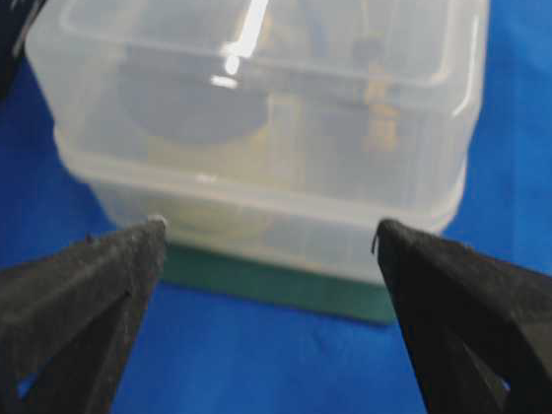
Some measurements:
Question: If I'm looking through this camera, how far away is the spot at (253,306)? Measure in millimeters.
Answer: 317 mm

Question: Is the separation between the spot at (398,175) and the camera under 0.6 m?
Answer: yes

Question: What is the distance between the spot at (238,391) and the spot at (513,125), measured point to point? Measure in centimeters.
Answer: 22.6 cm

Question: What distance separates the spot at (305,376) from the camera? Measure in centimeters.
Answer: 29.8 cm

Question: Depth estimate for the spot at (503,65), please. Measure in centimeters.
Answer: 40.5 cm

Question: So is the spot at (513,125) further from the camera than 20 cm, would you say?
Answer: yes

